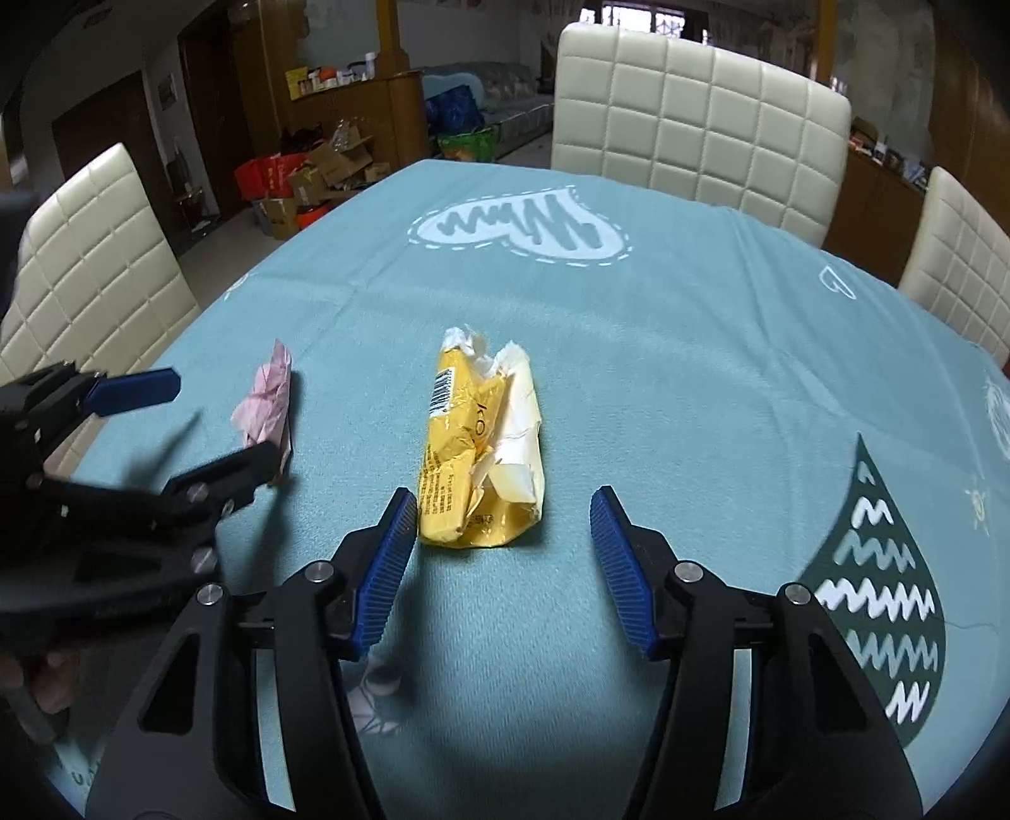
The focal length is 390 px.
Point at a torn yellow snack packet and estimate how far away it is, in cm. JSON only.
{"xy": [481, 471], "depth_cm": 12.1}
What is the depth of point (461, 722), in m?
0.09
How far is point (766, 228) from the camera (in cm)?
29.2
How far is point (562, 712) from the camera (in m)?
0.09
